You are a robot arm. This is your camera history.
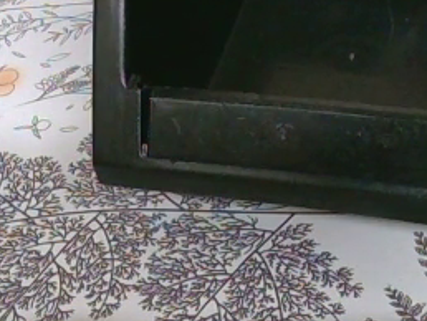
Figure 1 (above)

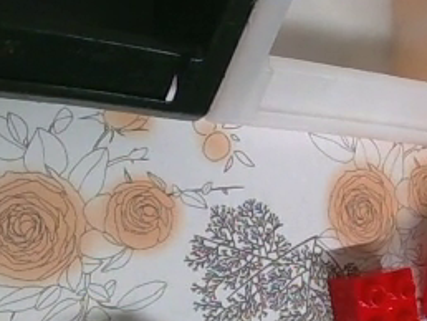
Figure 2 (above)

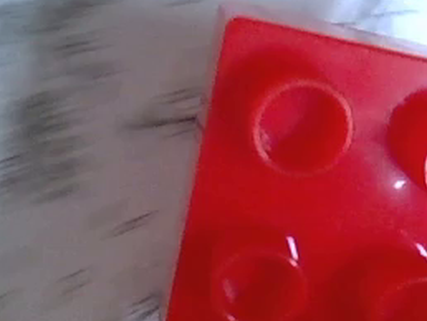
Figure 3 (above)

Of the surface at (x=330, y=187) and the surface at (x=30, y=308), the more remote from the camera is the surface at (x=30, y=308).
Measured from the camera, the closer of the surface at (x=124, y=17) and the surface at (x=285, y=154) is the surface at (x=285, y=154).
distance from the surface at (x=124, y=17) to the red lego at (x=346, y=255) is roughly 5.5 centimetres
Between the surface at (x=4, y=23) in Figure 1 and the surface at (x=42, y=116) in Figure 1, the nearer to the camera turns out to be the surface at (x=42, y=116) in Figure 1.
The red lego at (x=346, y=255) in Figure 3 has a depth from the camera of 6.4 centimetres.
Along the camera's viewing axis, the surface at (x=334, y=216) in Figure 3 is 6.3 centimetres out.
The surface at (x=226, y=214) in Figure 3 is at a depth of 6.3 centimetres.
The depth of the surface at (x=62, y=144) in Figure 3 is 10.4 centimetres.
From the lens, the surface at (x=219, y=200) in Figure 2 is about 26.1 centimetres away.
